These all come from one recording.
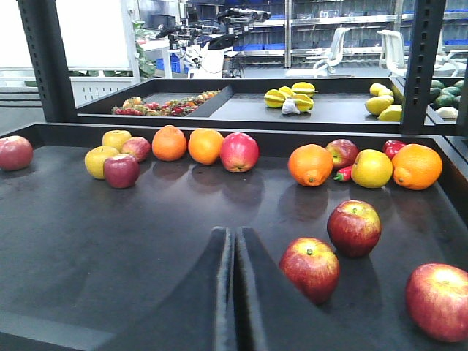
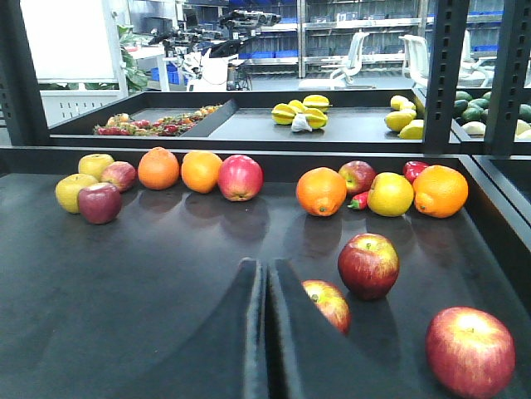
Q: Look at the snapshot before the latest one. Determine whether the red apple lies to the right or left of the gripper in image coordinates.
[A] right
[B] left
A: A
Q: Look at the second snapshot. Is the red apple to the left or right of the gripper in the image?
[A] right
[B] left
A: A
